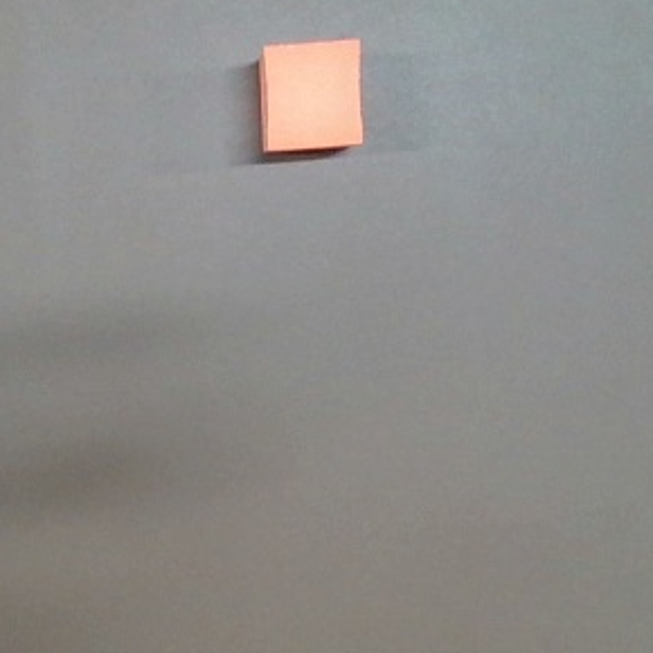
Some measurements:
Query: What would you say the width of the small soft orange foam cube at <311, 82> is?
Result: Close to 6.0 centimetres.
